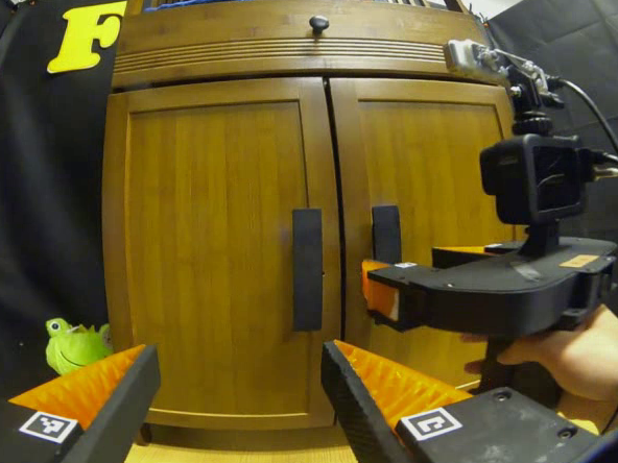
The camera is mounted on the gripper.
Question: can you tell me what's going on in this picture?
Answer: a gripper with orange fingers faces a brown wooden cabinet with two closed doors, while a hand on the right holds a second, similar gripper near the right door's dark handle, with a green toy frog off to the left.

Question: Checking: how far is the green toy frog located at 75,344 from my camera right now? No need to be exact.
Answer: around 433 mm

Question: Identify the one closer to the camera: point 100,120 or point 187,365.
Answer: point 187,365

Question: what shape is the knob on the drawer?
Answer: the knob is round.

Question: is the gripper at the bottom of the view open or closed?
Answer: it's open

